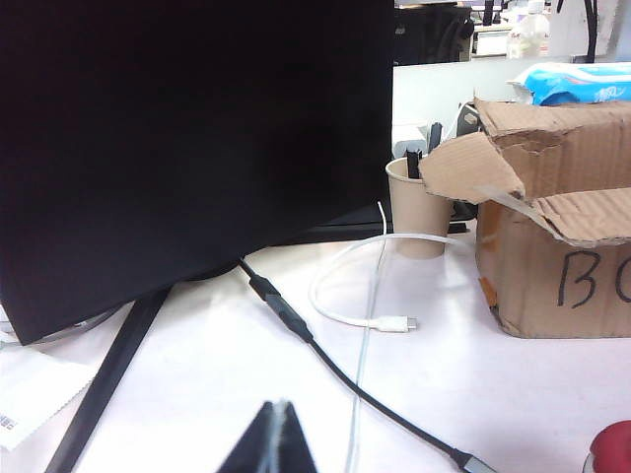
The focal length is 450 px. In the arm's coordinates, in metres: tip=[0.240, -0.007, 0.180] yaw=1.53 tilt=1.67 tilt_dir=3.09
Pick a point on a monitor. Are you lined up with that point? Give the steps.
Monitor: pixel (188, 138)
Spot straight below the gripper: below the picture
Offset right in the picture ~ -0.093 m
Offset up in the picture ~ 0.265 m
Picture right, in the arm's axes = (cos(yaw), sin(yaw)) = (cos(1.53), sin(1.53)) = (0.041, 0.999)
Picture up, in the arm's axes = (-sin(yaw), cos(yaw)) = (-0.999, 0.041)
Move = offset right * picture right + offset up * picture up = -0.093 * (0.041, 0.999) + 0.265 * (-0.999, 0.041) = (-0.269, -0.082) m
New position = tip + move = (0.240, -0.007) + (-0.269, -0.082) = (-0.029, -0.089) m
Length of the move = sqrt((-0.269)**2 + (-0.082)**2) = 0.281 m
Lined up (within 0.02 m)? 0.281 >= 0.02, so no
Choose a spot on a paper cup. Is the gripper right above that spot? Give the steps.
Paper cup: pixel (419, 211)
Spot straight below the gripper: below the picture
Offset right in the picture ~ 0.100 m
Offset up in the picture ~ 0.355 m
Picture right, in the arm's axes = (cos(yaw), sin(yaw)) = (cos(1.53), sin(1.53)) = (0.041, 0.999)
Picture up, in the arm's axes = (-sin(yaw), cos(yaw)) = (-0.999, 0.041)
Move = offset right * picture right + offset up * picture up = 0.100 * (0.041, 0.999) + 0.355 * (-0.999, 0.041) = (-0.351, 0.114) m
New position = tip + move = (0.240, -0.007) + (-0.351, 0.114) = (-0.111, 0.107) m
Length of the move = sqrt((-0.351)**2 + 0.114**2) = 0.369 m
Lined up (within 0.02 m)? 0.369 >= 0.02, so no
